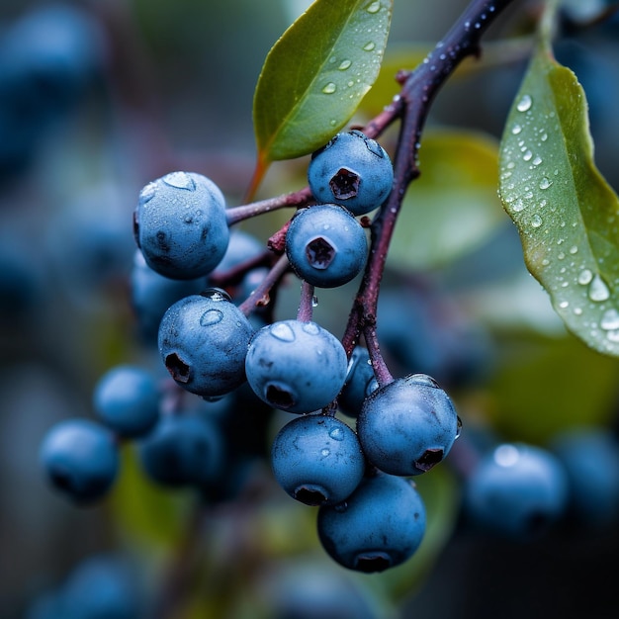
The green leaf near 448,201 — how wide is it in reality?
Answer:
Around 0.6 in across.
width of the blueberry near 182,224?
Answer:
Around 0.5 in, I'd say.
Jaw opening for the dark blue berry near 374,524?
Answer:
The dark blue berry near 374,524: about 0.5 in.
